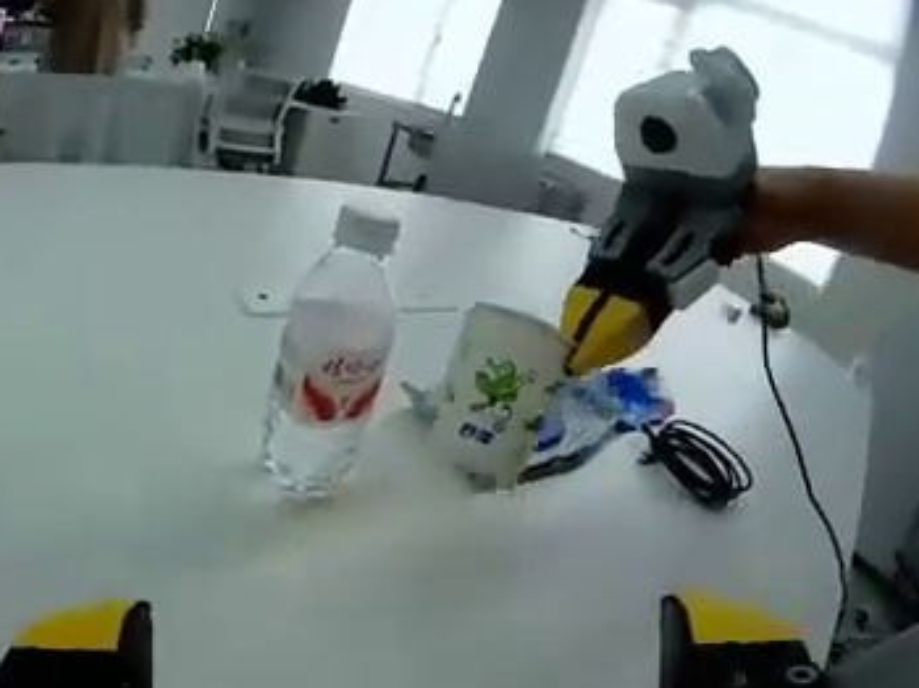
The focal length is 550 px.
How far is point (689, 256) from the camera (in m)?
0.267
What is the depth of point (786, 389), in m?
0.906
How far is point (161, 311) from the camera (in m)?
0.473
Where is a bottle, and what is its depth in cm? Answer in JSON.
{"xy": [342, 326], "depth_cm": 27.7}
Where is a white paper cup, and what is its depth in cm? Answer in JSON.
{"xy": [505, 374], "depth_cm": 27.5}
